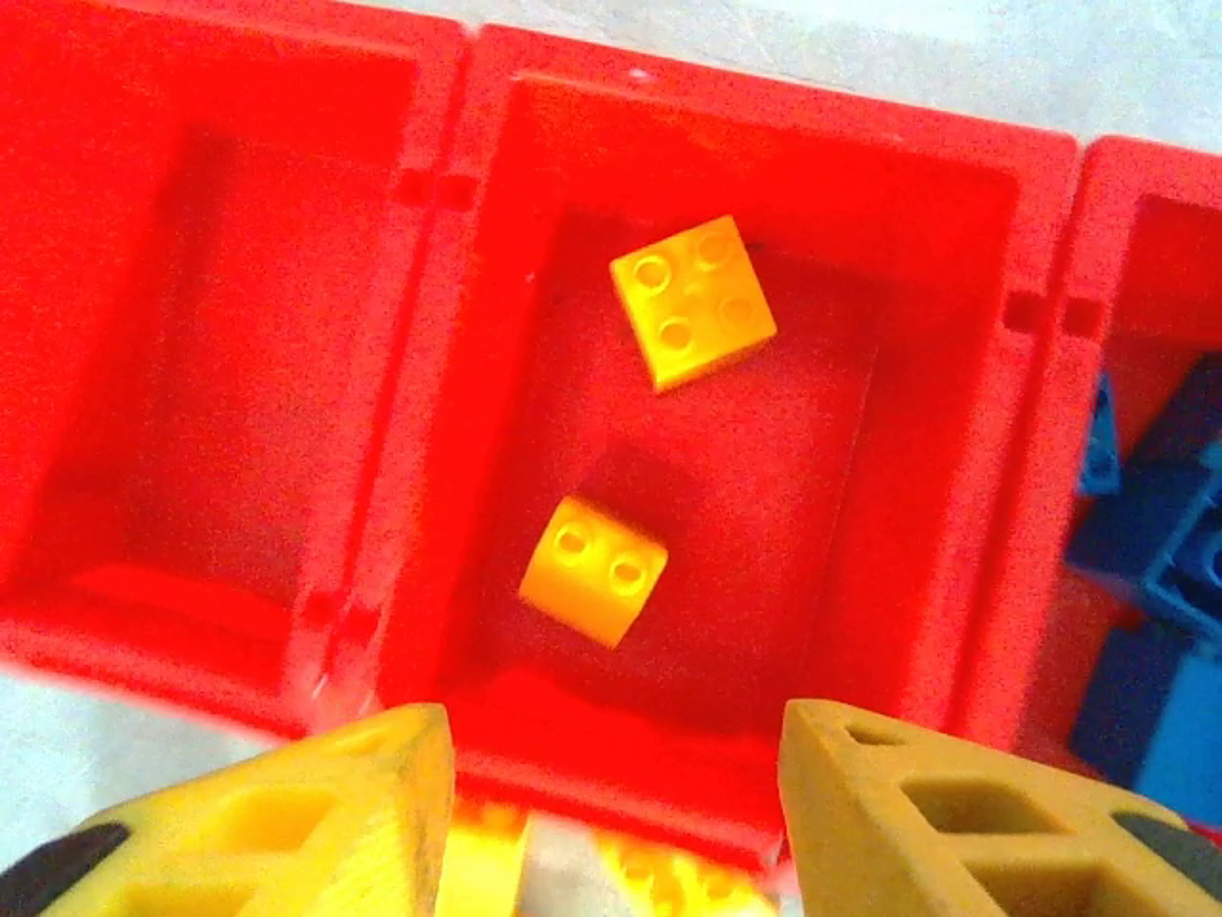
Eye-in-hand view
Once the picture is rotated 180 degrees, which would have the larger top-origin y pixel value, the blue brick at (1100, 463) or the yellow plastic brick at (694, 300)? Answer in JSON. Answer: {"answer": "the yellow plastic brick"}
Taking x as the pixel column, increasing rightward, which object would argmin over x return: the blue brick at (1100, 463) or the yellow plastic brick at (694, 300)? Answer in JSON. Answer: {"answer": "the yellow plastic brick"}
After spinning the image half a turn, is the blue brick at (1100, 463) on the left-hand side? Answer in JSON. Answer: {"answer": "yes"}
